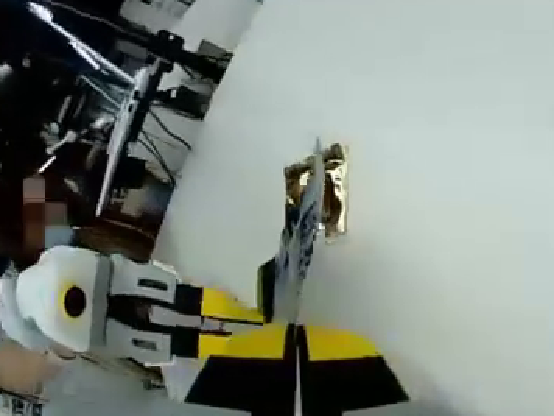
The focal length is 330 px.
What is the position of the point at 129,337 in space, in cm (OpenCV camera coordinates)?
(-10.6, 9.5, 20.8)

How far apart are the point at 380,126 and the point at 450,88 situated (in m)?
0.055

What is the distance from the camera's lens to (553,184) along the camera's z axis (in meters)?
0.102

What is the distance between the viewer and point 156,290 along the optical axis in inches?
8.81

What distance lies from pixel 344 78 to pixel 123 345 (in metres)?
0.267

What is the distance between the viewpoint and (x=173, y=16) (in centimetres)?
409.0

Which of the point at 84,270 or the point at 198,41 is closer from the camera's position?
the point at 84,270

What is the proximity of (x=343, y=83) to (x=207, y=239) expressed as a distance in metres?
0.237

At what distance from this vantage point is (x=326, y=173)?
9.18 inches

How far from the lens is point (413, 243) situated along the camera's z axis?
0.523ft

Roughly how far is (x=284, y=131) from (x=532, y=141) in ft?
0.746

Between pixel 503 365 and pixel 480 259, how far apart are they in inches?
1.96

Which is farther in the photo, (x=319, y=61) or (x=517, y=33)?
(x=319, y=61)

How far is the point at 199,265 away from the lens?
38.4 cm

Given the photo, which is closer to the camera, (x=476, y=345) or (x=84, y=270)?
(x=476, y=345)

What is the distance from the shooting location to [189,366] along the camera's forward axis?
336 millimetres

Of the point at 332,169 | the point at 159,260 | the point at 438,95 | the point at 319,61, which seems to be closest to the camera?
the point at 438,95

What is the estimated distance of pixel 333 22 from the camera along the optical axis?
0.950ft

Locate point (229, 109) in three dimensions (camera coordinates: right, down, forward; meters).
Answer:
(-0.071, -0.142, 0.463)

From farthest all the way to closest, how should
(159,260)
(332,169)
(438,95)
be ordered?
(159,260), (332,169), (438,95)

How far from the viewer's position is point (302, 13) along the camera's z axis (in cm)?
36.0

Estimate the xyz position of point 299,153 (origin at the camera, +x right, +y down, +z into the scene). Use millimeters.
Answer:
(19, -46, 274)

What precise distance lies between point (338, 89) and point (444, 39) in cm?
10.1
